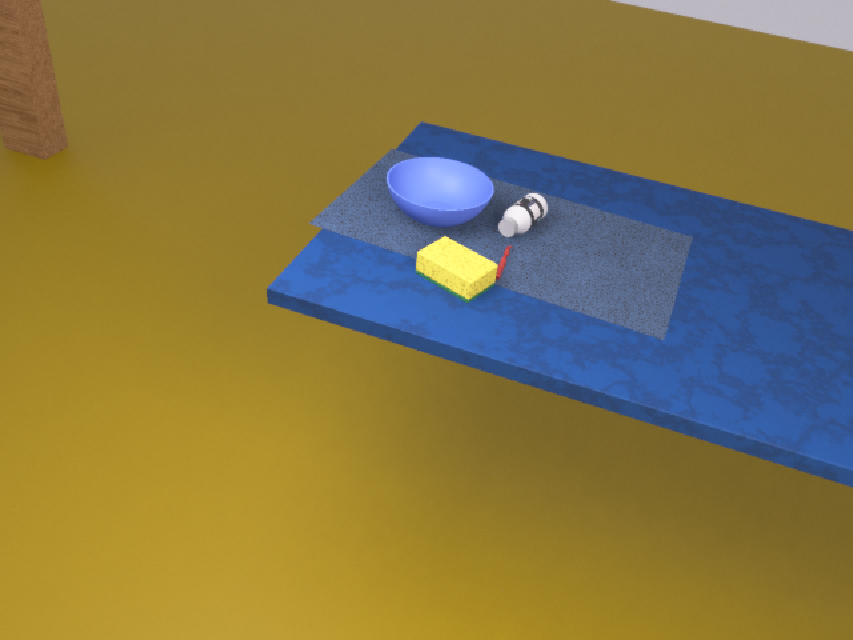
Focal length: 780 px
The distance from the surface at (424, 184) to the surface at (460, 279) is 29.9 cm.
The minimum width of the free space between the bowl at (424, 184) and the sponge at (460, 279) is 4.5 cm.
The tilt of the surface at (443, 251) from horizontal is 0 deg.
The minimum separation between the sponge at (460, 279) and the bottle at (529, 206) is 11.4 cm.
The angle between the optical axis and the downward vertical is 52 deg.
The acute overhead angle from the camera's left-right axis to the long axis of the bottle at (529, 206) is 56 deg.
